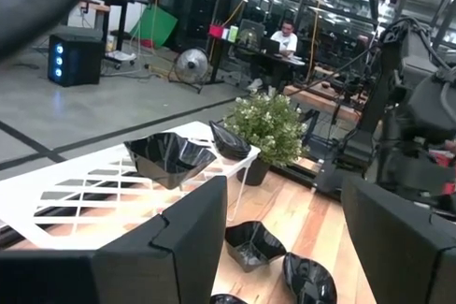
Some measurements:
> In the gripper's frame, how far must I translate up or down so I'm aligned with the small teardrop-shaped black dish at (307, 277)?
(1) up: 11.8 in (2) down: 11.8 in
(2) down: 11.8 in
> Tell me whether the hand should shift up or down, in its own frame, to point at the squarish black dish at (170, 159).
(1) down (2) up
(1) down
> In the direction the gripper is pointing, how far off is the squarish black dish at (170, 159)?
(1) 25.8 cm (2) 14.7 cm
(1) 25.8 cm
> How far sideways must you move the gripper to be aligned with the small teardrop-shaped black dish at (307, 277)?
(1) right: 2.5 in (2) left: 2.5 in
(1) right: 2.5 in
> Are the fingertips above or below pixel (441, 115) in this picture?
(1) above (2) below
(2) below
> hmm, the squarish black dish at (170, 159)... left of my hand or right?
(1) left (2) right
(1) left
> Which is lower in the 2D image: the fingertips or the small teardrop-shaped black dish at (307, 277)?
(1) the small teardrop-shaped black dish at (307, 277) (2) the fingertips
(1) the small teardrop-shaped black dish at (307, 277)
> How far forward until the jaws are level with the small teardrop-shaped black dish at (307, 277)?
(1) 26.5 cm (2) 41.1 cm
(1) 26.5 cm
